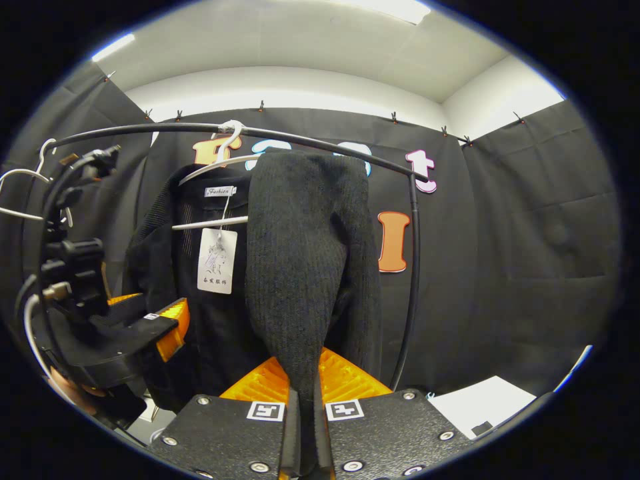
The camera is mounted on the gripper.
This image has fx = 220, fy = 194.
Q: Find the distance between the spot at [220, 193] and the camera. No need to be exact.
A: 29 cm
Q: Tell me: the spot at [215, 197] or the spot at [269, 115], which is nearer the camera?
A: the spot at [215, 197]
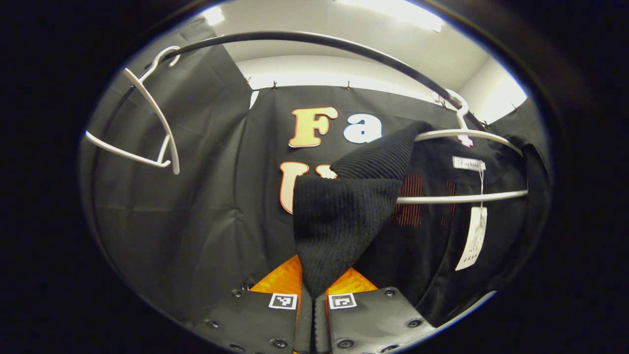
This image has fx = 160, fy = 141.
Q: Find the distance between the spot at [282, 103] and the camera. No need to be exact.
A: 99 cm
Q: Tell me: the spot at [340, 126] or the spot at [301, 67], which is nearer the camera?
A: the spot at [340, 126]
